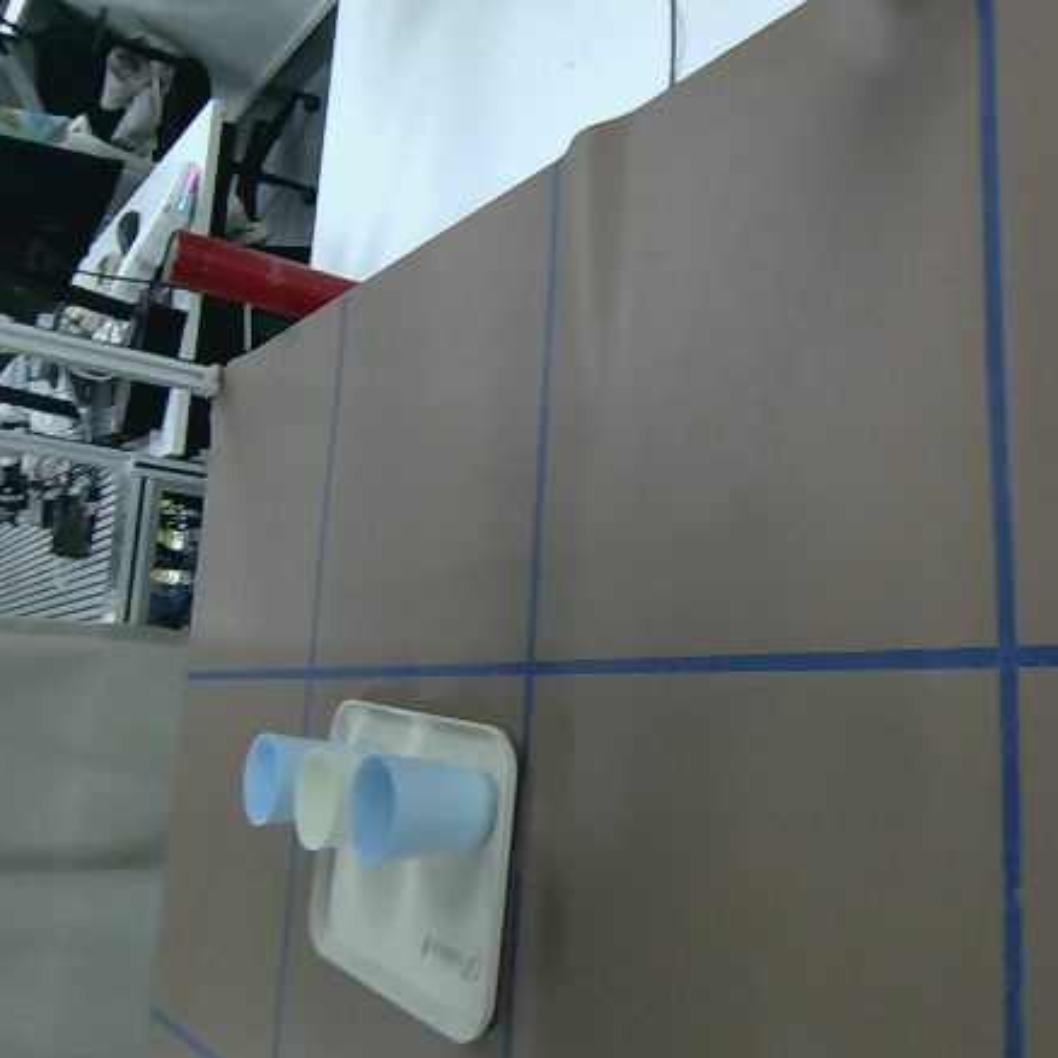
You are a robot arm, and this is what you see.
(1) how long is the blue cup seen at [414, 805] actually, not in the image
(a) 20.2 centimeters (b) 10.4 centimeters
Solution: (b) 10.4 centimeters
(2) Would a 4.1 centimeters slot accommodate the blue cup seen at [414, 805] widthwise?
(a) No (b) Yes
Solution: (a) No
(3) What's the distance to the blue cup seen at [414, 805] from the camera position?
(a) 75.7 centimeters (b) 45.5 centimeters
Solution: (a) 75.7 centimeters
